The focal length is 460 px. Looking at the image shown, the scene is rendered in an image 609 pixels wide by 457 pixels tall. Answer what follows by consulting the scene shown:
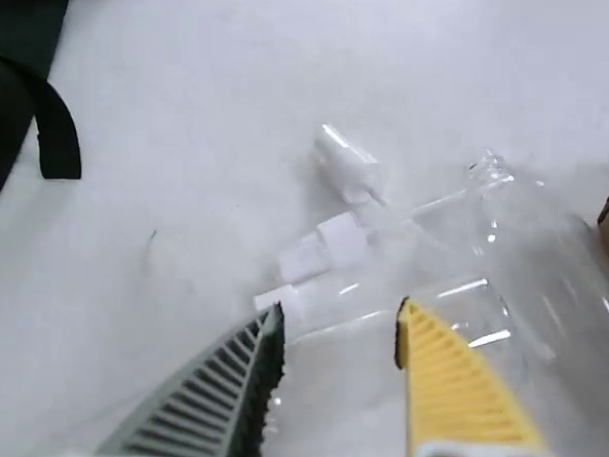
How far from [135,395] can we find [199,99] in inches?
6.83

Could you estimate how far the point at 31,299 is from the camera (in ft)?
0.761

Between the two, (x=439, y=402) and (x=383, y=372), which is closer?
(x=439, y=402)

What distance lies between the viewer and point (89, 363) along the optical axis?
21.0 cm

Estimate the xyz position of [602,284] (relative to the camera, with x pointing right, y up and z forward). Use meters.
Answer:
(0.122, -0.023, 0.188)

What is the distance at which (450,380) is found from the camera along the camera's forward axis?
9.6 cm

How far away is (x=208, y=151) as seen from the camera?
0.262 metres

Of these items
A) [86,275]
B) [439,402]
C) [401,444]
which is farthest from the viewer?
[86,275]

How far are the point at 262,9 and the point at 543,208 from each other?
8.95 inches

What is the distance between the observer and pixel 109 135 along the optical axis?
0.282 meters

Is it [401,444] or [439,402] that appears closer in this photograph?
[439,402]

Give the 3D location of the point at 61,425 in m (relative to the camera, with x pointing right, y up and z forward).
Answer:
(-0.102, -0.083, 0.197)

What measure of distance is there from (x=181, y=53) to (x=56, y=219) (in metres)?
0.134

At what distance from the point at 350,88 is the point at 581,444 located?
0.204 meters

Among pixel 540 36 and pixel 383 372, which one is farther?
pixel 540 36

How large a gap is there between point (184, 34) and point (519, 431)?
1.042ft

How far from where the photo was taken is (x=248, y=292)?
0.700 feet

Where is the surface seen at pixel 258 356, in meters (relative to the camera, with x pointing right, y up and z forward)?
(-0.011, -0.029, 0.106)

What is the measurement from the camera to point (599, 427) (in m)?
0.163

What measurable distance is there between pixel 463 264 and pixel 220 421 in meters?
0.146

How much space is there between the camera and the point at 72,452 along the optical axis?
0.627 ft

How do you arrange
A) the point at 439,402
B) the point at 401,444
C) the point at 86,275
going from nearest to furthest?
the point at 439,402
the point at 401,444
the point at 86,275

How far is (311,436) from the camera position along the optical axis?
0.178 m
